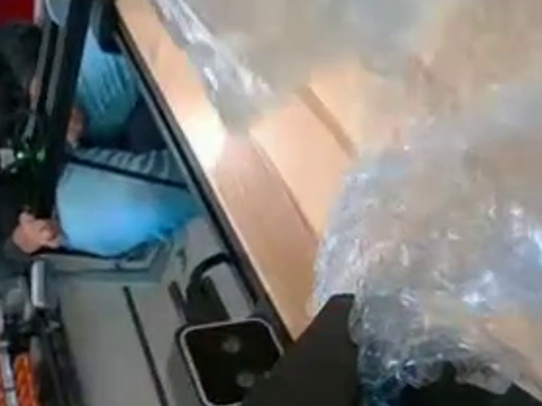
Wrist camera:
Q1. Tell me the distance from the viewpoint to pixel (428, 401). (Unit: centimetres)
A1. 6.9 cm.

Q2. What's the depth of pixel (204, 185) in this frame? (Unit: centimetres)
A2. 37.7 cm.

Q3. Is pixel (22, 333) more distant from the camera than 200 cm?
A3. Yes.

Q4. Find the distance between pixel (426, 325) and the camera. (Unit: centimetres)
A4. 8.6 cm.

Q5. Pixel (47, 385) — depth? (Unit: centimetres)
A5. 334.5 cm.

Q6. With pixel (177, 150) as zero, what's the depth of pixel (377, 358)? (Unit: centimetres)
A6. -33.7 cm.

